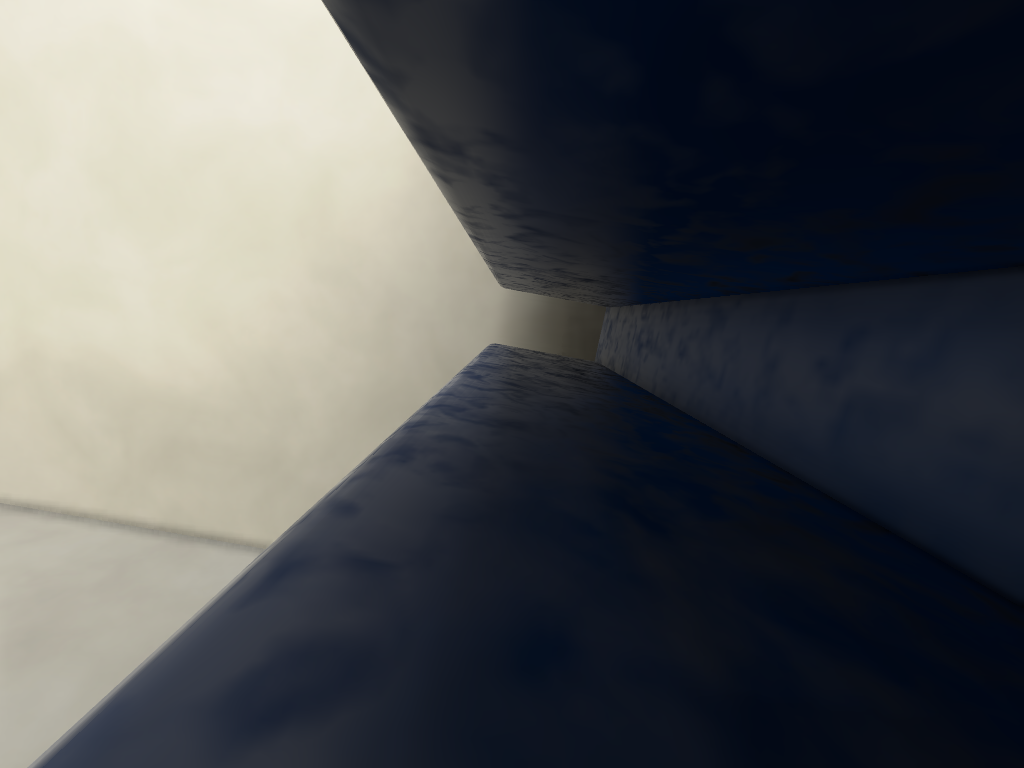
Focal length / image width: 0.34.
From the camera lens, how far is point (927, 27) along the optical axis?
5.7cm

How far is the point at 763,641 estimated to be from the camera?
92 mm

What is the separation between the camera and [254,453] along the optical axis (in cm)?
106.0

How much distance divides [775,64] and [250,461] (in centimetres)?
129.9

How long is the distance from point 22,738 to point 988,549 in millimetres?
1183

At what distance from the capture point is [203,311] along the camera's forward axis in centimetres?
99.3

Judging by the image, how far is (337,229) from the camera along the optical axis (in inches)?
37.41

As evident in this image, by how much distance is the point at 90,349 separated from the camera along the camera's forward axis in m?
1.02

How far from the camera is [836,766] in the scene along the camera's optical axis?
0.07m

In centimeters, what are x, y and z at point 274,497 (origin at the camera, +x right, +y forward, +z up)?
(-68.2, 108.3, -32.6)

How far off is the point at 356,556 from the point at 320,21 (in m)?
1.24

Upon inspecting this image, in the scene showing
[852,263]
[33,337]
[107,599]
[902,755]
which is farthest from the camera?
[33,337]

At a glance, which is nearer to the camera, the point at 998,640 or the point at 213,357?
the point at 998,640

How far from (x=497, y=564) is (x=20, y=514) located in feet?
5.67

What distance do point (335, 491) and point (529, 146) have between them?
131 mm

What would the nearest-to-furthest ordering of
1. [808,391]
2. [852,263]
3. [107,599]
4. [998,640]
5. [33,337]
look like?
[998,640] < [852,263] < [808,391] < [107,599] < [33,337]

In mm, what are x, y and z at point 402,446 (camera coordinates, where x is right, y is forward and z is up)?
(-50, 171, -28)

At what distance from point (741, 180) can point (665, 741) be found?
0.14m

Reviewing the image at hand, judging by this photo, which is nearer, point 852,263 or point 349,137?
point 852,263

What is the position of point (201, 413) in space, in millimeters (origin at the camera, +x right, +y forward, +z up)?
(-859, 1043, -82)

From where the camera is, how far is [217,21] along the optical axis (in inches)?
34.43

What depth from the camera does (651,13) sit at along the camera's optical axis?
2.51 inches
